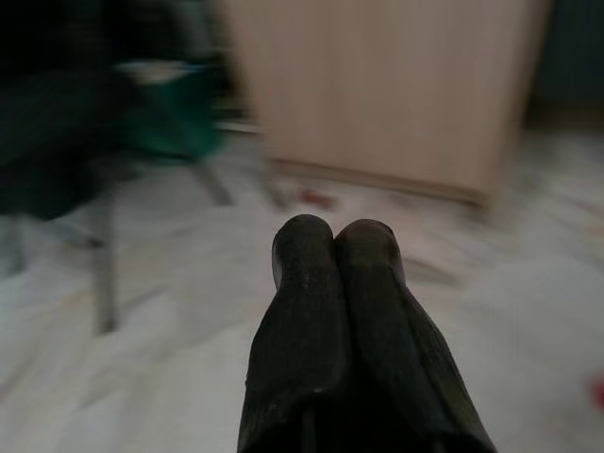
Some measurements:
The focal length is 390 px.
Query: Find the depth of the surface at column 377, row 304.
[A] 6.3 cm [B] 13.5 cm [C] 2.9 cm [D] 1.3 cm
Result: A
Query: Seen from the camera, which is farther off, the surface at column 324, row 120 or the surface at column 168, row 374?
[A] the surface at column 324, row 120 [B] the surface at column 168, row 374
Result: A
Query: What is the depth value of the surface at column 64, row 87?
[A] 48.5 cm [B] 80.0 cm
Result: B
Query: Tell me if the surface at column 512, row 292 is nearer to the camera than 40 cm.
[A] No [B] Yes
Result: A
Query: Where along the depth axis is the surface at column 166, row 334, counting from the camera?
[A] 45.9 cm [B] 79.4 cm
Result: B
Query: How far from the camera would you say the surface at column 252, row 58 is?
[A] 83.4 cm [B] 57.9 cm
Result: A
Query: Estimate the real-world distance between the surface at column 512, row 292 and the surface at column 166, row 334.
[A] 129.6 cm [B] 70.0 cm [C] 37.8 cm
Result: B
